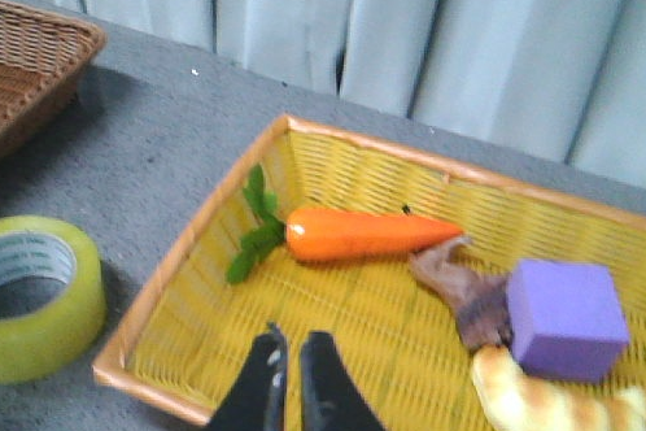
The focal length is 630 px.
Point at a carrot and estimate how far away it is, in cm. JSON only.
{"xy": [319, 233], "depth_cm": 47.6}
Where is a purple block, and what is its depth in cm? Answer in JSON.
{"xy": [571, 332], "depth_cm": 39.9}
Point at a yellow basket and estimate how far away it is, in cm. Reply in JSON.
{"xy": [175, 352], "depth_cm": 40.5}
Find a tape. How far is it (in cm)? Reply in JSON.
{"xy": [8, 349], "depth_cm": 40.0}
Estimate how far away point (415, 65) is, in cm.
63.2
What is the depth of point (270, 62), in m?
0.687
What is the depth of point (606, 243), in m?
0.477
